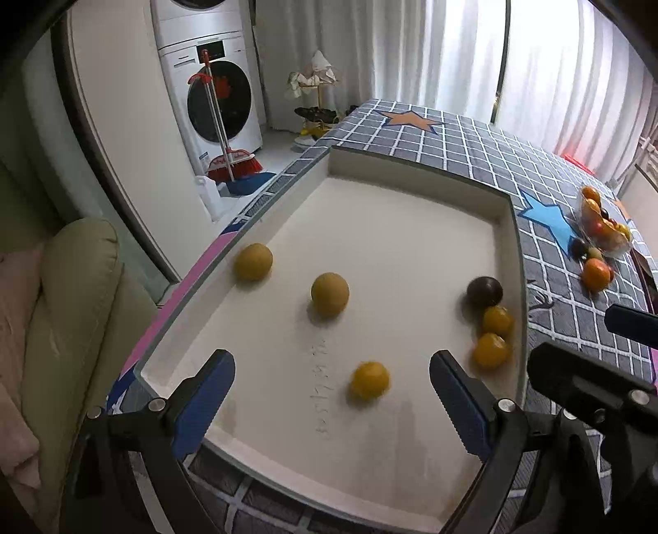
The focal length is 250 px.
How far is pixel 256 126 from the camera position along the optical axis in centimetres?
138.0

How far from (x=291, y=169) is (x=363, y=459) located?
1.002 ft

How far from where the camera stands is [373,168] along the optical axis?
0.261m

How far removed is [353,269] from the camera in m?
0.194

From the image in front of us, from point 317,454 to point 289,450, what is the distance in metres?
0.016

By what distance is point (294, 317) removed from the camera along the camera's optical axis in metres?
0.170

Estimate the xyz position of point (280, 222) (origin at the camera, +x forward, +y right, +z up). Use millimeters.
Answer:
(221, -46, 53)

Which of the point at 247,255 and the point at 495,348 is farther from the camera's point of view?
the point at 247,255

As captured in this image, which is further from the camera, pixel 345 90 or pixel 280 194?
pixel 345 90

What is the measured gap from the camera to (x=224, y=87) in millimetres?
972

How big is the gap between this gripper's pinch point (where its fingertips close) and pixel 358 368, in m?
0.020

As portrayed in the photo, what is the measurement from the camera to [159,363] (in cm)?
13.0

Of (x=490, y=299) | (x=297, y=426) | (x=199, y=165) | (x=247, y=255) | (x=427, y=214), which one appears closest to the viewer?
(x=297, y=426)

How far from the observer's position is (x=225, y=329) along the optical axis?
165mm

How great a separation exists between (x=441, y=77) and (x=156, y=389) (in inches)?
66.04

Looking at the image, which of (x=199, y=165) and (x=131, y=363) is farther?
(x=199, y=165)

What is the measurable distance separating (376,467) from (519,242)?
19.5cm

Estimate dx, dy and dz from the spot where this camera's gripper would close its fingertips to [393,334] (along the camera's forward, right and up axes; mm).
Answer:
(31, 41, 0)

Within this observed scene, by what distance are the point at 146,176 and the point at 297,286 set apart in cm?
77.7

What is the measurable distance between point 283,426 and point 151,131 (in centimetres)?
87.4

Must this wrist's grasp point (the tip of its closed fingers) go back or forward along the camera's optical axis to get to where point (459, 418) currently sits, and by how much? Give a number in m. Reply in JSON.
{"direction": "back", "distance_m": 0.054}

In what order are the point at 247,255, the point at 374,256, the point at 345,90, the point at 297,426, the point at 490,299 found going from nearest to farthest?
the point at 297,426, the point at 490,299, the point at 247,255, the point at 374,256, the point at 345,90

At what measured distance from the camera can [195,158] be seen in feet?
3.459

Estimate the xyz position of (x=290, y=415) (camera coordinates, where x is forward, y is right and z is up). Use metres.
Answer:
(0.131, -0.024, -0.078)

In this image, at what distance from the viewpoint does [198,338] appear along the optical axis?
0.160m

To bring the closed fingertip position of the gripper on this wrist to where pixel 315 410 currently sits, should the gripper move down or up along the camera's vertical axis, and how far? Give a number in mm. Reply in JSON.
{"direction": "down", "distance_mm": 40}

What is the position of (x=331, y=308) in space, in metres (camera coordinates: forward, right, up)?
(0.160, 0.000, -0.018)
